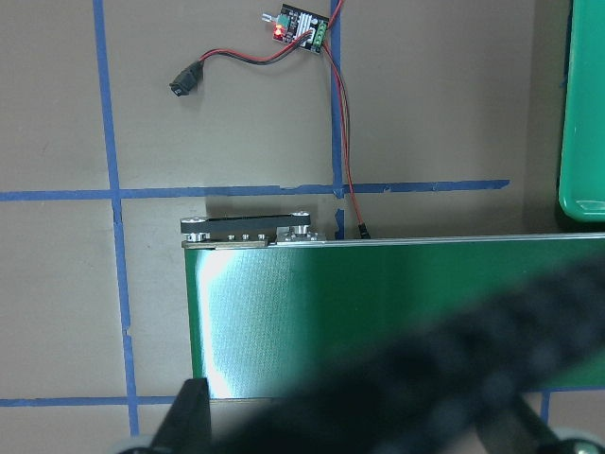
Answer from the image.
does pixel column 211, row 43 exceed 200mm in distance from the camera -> yes
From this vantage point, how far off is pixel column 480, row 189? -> roughly 476mm
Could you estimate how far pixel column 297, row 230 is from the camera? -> roughly 438mm
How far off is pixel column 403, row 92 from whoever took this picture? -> roughly 461mm
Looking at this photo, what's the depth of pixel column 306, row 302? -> roughly 418mm
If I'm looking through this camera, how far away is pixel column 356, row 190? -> roughly 475mm
